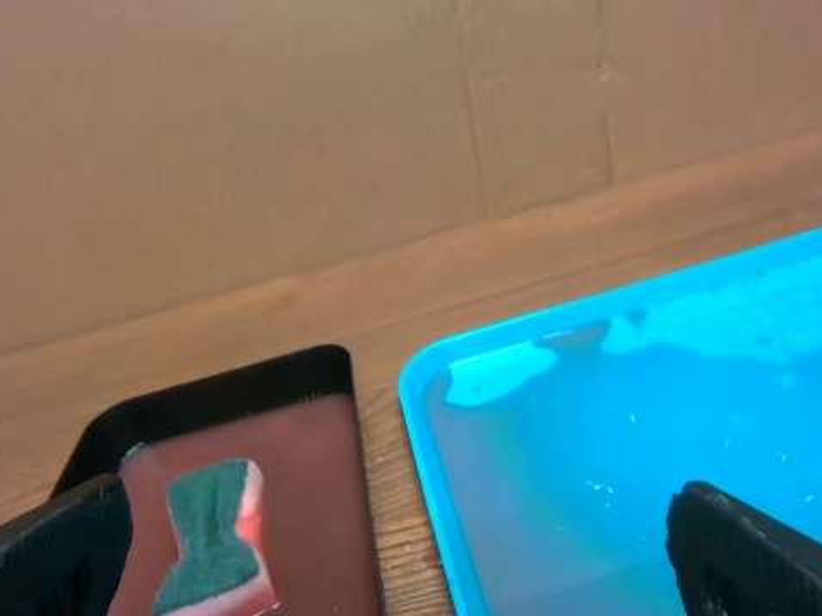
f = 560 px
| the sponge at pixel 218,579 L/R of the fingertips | left |
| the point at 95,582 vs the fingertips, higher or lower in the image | lower |
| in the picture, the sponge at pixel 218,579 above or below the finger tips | below |
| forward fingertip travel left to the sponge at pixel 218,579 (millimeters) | 103 |
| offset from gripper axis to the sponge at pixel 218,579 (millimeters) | 84 to the left and 151 down |
